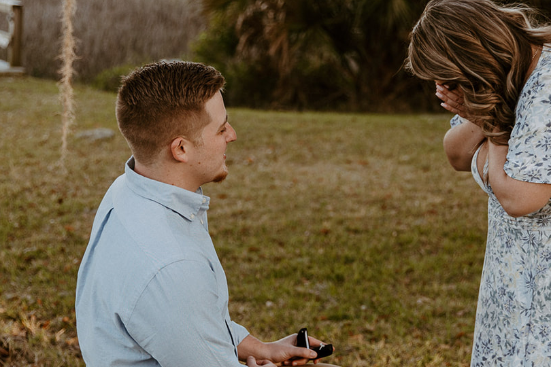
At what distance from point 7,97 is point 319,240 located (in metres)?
5.95

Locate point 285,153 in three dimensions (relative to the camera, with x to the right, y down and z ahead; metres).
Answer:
(0.11, -0.32, 8.85)

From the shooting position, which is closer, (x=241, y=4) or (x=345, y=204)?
(x=345, y=204)

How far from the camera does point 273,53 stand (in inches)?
461

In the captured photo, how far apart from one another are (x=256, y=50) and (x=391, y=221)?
6597mm

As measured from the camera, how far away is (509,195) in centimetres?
216

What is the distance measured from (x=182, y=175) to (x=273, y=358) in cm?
64

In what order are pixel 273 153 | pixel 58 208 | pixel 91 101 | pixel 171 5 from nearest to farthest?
1. pixel 58 208
2. pixel 273 153
3. pixel 91 101
4. pixel 171 5

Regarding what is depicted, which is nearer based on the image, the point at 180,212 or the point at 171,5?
the point at 180,212

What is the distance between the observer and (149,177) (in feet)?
6.68

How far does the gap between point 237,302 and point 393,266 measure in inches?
47.2

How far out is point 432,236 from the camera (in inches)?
249

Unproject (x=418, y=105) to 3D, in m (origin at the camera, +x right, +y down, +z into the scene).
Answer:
(2.15, -1.17, 12.34)

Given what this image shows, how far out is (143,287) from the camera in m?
1.87

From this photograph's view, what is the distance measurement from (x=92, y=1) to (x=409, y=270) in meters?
13.9

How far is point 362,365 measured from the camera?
4338 millimetres

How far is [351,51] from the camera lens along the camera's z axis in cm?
1231

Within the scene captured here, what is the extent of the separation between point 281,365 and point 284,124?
798cm

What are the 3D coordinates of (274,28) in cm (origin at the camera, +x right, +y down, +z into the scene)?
(-1, -218, 1165)

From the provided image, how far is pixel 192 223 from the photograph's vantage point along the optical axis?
6.70ft

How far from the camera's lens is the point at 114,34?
51.6 feet

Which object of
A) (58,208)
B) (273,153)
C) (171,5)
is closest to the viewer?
(58,208)
